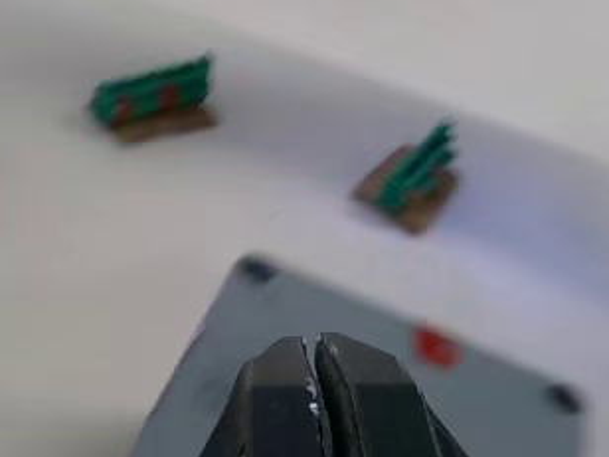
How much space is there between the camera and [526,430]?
6.10 inches

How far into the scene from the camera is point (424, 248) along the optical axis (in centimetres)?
25.7

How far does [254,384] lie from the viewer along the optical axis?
0.242 ft

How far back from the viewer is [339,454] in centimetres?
6.9

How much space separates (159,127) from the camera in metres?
0.26

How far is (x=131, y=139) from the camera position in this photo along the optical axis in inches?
9.99
